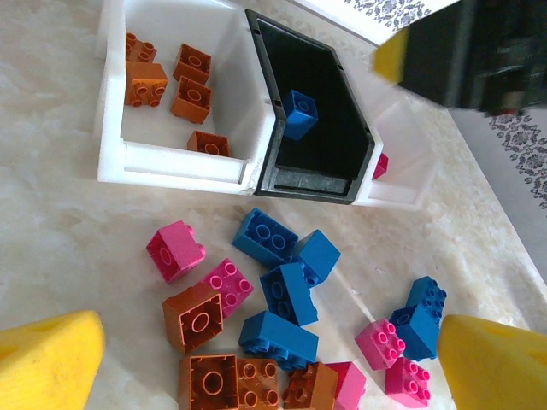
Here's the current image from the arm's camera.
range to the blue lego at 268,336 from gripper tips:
14.1 cm
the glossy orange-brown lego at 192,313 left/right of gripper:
Left
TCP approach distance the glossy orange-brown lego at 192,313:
8.9 cm
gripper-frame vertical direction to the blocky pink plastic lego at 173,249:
Down
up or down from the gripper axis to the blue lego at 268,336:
Down
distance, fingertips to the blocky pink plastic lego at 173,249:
14.0 cm
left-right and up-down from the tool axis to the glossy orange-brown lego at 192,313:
4.8 cm left and 7.9 cm down
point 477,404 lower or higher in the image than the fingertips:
Lower
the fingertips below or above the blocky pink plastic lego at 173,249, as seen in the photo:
Below
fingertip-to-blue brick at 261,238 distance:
18.1 cm
